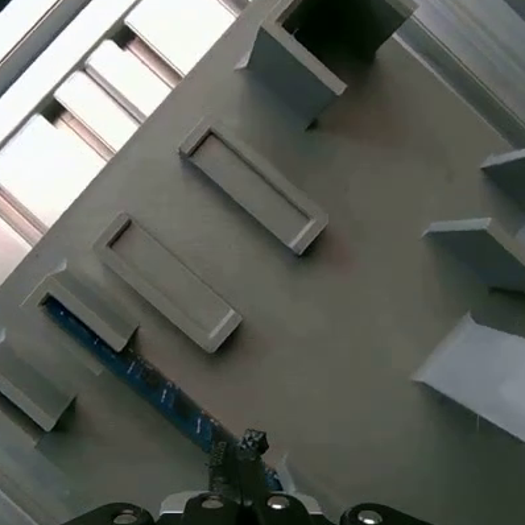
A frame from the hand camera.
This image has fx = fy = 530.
- object length the grey holder block located at (127, 248): 5.8 centimeters
- the grey holder block located at (127, 248) width across: 1.8 centimeters
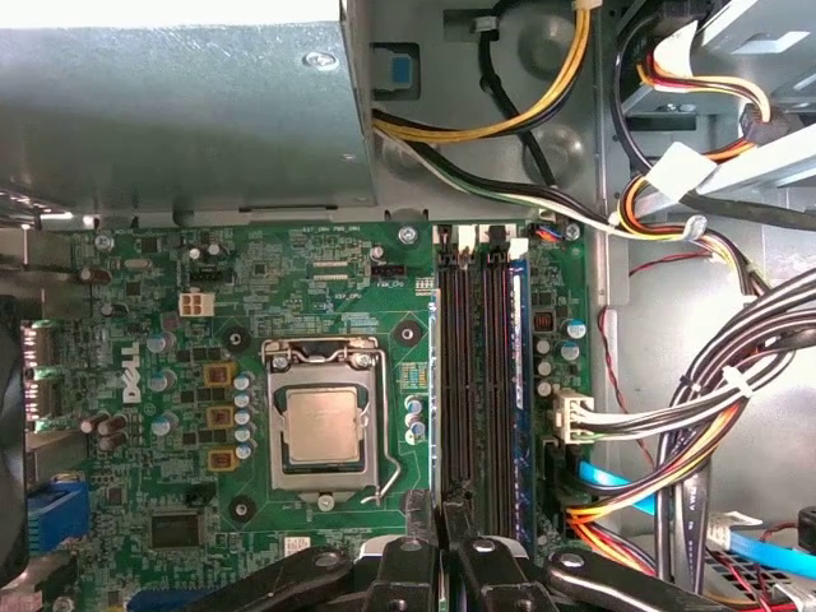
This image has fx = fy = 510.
- object length the CPU socket located at (327, 381): 7.1 centimeters
- the CPU socket located at (327, 381) width across: 5.0 centimeters
